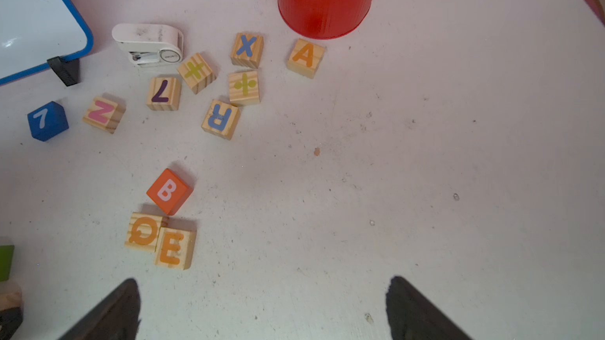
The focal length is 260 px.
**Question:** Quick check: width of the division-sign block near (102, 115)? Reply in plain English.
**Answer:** The division-sign block near (102, 115) measures 35 millimeters across.

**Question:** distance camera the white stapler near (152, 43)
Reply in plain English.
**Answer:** The z-distance from the camera to the white stapler near (152, 43) is 276 millimeters.

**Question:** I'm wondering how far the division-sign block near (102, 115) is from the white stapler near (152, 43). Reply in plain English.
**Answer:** The estimated distance from the division-sign block near (102, 115) to the white stapler near (152, 43) is 88 millimeters.

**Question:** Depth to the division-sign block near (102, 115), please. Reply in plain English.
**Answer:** The division-sign block near (102, 115) appears at a camera distance of 279 millimeters.

